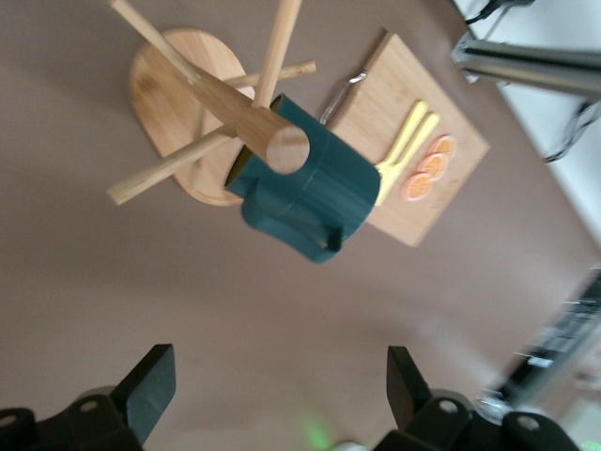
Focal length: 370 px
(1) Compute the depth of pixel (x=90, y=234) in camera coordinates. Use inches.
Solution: 17.4in
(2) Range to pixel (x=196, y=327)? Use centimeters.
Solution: 59.2cm
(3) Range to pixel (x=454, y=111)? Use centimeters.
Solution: 60.4cm
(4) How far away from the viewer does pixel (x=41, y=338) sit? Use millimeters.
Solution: 477mm
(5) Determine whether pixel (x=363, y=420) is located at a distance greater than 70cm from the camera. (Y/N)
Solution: Y
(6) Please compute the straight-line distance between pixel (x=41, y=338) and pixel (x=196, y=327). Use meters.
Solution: 0.207m
